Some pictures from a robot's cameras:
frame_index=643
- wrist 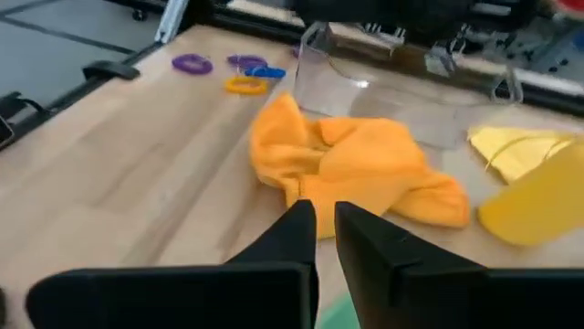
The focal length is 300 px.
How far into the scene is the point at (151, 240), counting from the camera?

0.259 metres.

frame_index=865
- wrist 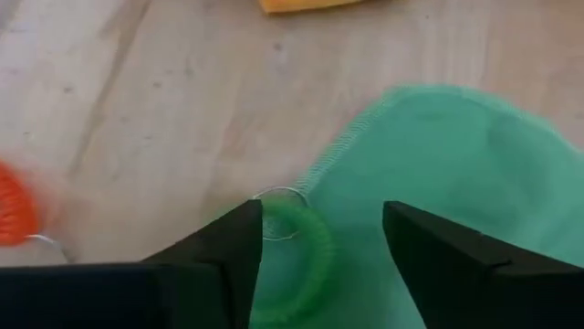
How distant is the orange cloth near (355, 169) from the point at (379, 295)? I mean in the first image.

0.240 metres.

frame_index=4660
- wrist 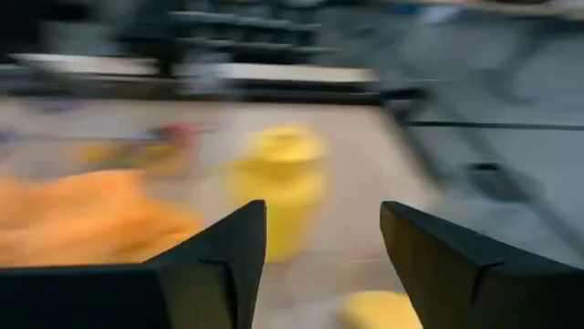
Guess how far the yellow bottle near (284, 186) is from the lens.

0.246 metres.

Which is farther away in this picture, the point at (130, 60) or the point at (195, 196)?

The point at (130, 60).

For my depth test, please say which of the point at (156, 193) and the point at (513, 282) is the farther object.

The point at (156, 193).

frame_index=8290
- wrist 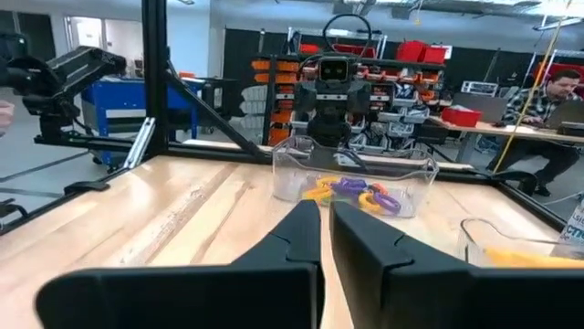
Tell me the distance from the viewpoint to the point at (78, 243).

0.365 metres.

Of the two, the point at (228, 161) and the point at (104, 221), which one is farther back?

The point at (228, 161).

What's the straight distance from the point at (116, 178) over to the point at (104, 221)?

0.160 metres.

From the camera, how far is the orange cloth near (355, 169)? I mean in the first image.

0.305 metres.

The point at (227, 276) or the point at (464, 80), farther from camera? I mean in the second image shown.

The point at (464, 80).

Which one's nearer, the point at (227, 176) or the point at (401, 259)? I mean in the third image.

The point at (401, 259).

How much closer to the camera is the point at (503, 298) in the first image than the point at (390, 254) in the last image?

0.024 metres.

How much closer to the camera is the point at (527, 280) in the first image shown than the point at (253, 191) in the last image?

0.523 metres.

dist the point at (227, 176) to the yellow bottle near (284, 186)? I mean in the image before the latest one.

0.185 metres.

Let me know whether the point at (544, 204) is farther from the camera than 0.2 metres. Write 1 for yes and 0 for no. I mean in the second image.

0

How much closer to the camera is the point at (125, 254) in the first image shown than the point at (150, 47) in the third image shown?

0.196 metres.

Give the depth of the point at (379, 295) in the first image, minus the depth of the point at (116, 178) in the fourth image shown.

-0.483 metres.

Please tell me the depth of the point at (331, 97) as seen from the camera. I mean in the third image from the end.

0.133 metres.

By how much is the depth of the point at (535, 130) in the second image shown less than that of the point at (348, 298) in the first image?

0.131 metres.

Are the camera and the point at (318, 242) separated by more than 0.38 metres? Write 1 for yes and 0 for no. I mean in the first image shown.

0

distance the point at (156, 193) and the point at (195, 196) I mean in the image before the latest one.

0.048 metres.

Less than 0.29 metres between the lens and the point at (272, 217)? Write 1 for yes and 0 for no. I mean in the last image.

0

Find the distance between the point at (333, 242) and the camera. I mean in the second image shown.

0.122 metres.

